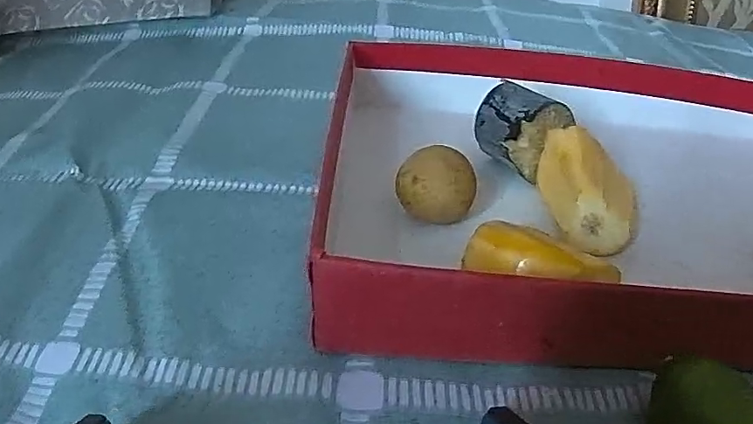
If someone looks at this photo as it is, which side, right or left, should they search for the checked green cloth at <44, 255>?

left

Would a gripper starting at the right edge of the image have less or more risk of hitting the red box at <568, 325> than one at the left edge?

more

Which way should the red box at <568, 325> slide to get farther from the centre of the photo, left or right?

right

